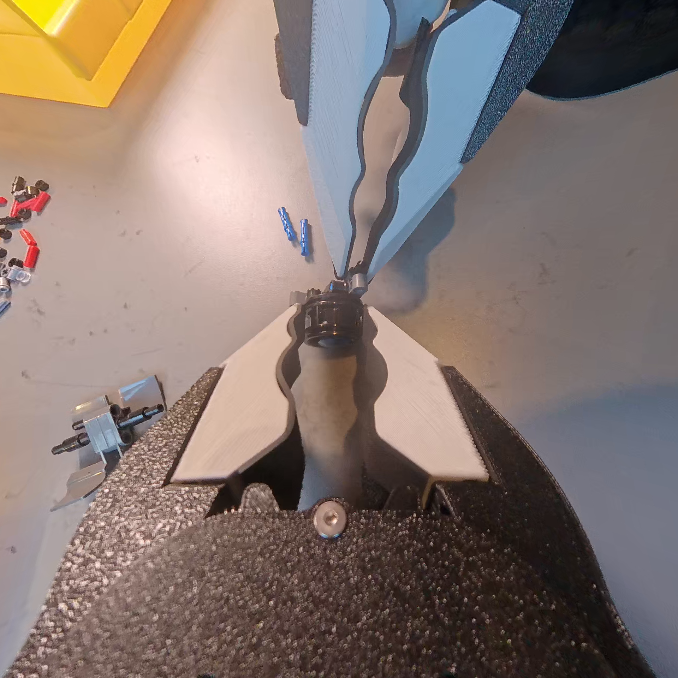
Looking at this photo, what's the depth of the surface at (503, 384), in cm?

14.1 centimeters

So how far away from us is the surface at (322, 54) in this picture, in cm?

9.3 centimeters

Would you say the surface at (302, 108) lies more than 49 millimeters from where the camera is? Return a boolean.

True

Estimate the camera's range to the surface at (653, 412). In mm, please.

129 millimeters

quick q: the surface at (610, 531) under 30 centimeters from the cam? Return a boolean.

True

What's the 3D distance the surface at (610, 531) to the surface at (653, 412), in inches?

2.2 inches

